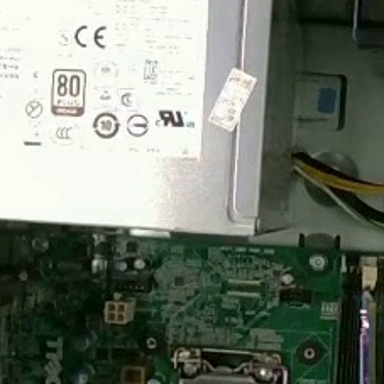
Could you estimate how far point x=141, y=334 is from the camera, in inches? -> I'd say 12.8in.
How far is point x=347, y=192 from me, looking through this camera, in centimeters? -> Its depth is about 29.7cm.
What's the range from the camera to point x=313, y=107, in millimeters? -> Around 322mm.
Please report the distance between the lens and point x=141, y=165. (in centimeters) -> Point x=141, y=165 sits about 18.1cm away.
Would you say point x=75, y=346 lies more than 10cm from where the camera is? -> Yep.
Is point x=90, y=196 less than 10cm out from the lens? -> Nope.
